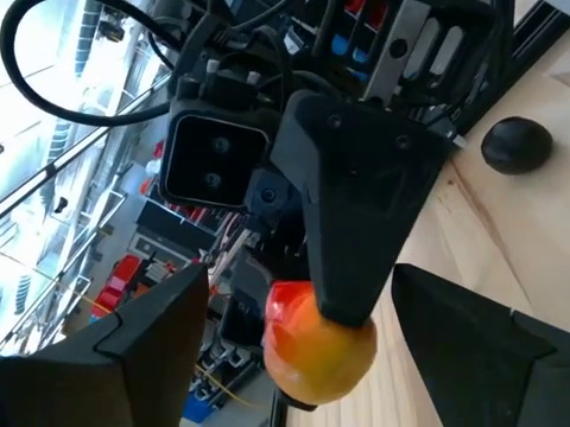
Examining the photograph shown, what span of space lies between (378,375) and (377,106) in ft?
1.241

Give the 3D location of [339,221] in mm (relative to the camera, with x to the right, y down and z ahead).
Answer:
(16, 2, 113)

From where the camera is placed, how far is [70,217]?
485.8 centimetres

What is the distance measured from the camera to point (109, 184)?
514.7cm

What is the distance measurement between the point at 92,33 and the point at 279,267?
4.668 m

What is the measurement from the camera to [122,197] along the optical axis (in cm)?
519.4

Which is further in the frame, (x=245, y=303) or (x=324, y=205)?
(x=245, y=303)

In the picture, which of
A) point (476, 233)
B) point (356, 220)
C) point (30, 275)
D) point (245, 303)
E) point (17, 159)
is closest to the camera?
point (356, 220)

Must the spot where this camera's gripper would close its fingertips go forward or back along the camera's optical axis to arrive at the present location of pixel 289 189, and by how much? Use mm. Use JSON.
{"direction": "forward", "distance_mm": 63}

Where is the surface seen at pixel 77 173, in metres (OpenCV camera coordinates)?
(-2.702, -0.517, 4.876)

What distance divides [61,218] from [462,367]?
559.8cm

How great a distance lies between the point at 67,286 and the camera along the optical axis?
484.3cm

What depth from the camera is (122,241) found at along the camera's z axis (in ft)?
16.834

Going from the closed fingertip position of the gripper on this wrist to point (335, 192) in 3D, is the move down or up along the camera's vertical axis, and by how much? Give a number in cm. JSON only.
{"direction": "up", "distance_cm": 2.7}

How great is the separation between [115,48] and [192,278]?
5.229m

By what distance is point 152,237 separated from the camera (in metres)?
5.295

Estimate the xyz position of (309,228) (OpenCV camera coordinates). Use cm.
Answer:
(0.7, 0.5, 11.6)

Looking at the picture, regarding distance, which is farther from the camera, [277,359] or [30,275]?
[30,275]

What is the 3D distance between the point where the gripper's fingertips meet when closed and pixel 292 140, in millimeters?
53

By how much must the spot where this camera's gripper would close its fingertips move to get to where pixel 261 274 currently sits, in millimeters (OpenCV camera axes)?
(-15, 5, 48)

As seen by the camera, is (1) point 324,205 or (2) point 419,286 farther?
(1) point 324,205

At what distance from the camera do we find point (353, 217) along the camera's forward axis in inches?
4.56

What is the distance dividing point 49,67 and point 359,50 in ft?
14.693

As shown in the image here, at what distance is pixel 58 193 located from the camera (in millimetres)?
4782

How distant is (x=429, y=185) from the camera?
133 millimetres

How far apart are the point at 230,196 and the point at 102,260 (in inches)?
215.35

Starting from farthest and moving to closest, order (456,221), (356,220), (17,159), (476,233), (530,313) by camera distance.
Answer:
1. (17,159)
2. (456,221)
3. (476,233)
4. (530,313)
5. (356,220)
